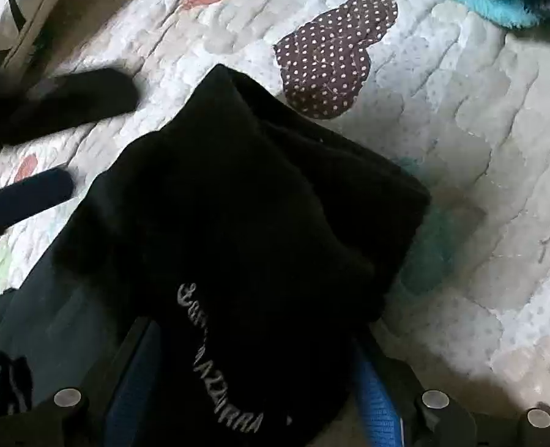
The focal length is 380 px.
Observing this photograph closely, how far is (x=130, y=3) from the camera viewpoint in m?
0.356

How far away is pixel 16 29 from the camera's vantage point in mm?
317

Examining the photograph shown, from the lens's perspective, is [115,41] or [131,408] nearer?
[131,408]

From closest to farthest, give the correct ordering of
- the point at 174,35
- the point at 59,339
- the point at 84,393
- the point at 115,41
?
the point at 84,393, the point at 59,339, the point at 174,35, the point at 115,41

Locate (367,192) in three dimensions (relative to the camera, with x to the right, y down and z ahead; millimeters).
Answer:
(29, -10, 116)

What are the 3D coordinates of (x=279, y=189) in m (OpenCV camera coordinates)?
(0.002, -0.010, 0.115)

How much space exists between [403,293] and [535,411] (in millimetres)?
59

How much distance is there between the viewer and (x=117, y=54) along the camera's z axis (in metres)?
0.319

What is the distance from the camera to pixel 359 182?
4.58 inches

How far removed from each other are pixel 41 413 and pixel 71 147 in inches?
11.53

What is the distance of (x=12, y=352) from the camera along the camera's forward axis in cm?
19.4

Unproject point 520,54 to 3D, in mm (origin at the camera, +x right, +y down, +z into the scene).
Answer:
(98, -66, 114)

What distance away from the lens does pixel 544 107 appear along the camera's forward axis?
0.335ft

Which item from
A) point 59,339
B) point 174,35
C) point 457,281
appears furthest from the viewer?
point 174,35

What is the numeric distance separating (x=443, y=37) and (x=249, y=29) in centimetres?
12.6

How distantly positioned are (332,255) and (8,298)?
252mm

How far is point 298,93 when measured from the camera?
0.177m

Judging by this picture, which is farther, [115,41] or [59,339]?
[115,41]

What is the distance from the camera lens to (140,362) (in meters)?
0.091

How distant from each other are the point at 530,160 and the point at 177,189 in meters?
0.127

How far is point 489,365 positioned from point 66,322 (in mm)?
194

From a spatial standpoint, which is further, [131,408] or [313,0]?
[313,0]

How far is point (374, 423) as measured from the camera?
8.2 centimetres
